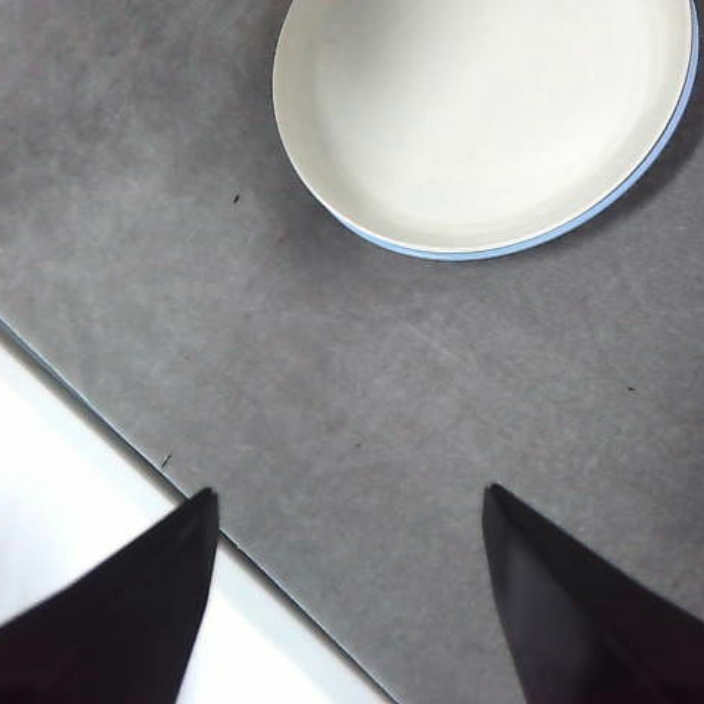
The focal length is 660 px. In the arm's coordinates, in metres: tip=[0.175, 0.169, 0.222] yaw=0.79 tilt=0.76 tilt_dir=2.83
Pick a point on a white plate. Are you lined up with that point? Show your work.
White plate: at (483, 110)
Spot straight below the gripper: (519, 536)
Offset right in the image ≈ -0.003 m
Offset up in the image ≈ 0.214 m
Image right, in the arm's axes = (cos(yaw), sin(yaw)) = (cos(0.79), sin(0.79)) = (0.704, 0.710)
Image up, in the arm's axes = (-sin(yaw), cos(yaw)) = (-0.710, 0.704)
Move = offset right * image right + offset up * image up = -0.003 * (0.704, 0.710) + 0.214 * (-0.710, 0.704) = (-0.154, 0.149) m
Target = tip + move = (0.175, 0.169) + (-0.154, 0.149) = (0.021, 0.318) m
Distance to move = sqrt((-0.154)^2 + 0.149^2) = 0.214 m
Lined up (within 0.02 m)? 0.214 >= 0.02, so no
